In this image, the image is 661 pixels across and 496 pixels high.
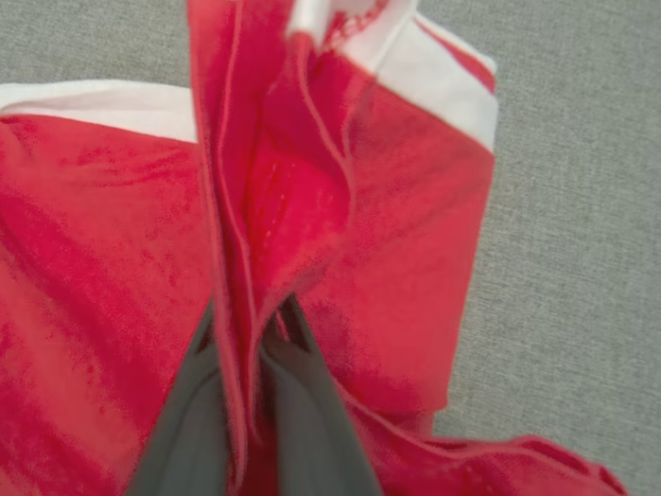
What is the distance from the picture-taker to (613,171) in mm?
213

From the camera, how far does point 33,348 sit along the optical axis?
14.1cm

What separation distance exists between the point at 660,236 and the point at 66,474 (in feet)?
0.79

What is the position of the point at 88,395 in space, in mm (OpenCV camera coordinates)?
(-79, 49, 143)

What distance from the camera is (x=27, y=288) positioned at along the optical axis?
14.6cm

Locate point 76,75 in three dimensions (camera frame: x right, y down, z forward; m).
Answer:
(-0.108, -0.075, 0.183)

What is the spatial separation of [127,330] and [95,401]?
0.083ft

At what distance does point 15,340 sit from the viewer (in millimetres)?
140

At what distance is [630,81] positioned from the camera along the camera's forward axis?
0.737ft

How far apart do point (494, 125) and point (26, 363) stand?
0.20m

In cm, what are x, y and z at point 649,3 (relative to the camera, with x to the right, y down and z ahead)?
(14.4, -11.2, 23.8)

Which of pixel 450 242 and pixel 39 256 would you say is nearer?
pixel 39 256

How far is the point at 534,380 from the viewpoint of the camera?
19.3 cm

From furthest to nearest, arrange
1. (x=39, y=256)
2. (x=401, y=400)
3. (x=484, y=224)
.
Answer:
(x=484, y=224) → (x=401, y=400) → (x=39, y=256)

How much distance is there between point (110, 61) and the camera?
186 millimetres

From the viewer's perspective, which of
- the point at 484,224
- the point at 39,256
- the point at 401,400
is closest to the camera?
the point at 39,256

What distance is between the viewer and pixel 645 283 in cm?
20.7

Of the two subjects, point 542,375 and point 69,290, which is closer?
point 69,290

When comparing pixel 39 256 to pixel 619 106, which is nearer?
pixel 39 256

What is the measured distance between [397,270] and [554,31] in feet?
0.44

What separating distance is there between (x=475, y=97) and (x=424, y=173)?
4.2cm

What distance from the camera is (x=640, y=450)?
197 millimetres

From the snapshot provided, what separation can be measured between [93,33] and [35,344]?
13.6 cm
